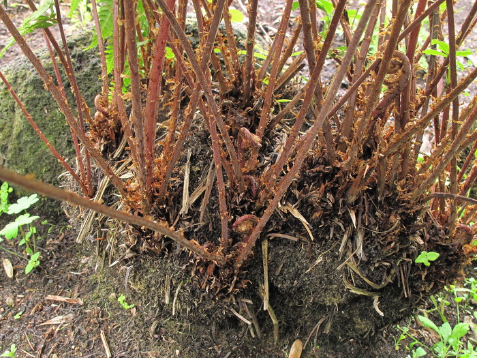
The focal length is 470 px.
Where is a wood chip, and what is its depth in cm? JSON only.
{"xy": [65, 299], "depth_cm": 62.6}
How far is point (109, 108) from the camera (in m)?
0.539
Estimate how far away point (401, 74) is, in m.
0.390
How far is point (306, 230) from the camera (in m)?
0.486
